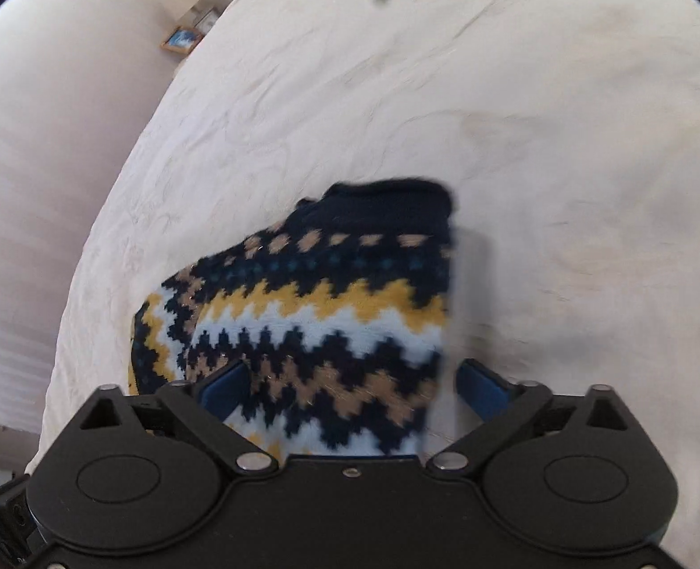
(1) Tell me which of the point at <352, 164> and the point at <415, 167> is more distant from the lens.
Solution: The point at <352, 164>.
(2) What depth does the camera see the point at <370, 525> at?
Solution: About 4.2 cm.
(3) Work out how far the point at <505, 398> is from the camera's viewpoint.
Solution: About 8.5 cm.
